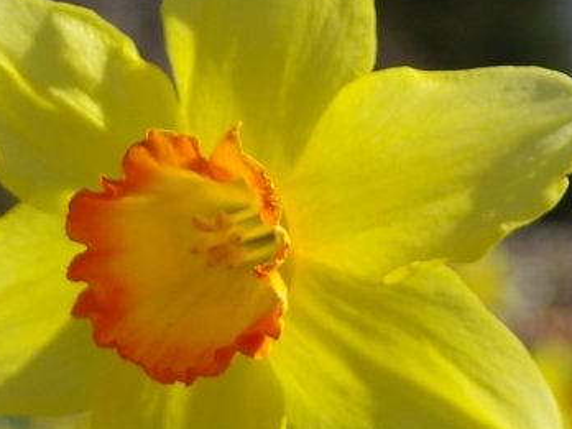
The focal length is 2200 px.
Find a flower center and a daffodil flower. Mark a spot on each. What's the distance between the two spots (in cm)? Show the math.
Flower center: at (181, 258), depth: about 28.0 cm
Daffodil flower: at (242, 234), depth: about 27.1 cm
Offset in the image plane: about 0.8 cm
Depth offset = 28.0 - 27.1 = 0.9 cm
Straight-line distance = sqrt(offset in the image plane^2 + depth offset^2) = sqrt(0.8^2 + 0.9^2) = 1.2 cm
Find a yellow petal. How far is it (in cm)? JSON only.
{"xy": [272, 4], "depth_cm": 26.9}
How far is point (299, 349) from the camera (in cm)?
27.1
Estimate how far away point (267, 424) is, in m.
0.265
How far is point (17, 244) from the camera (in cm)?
27.8
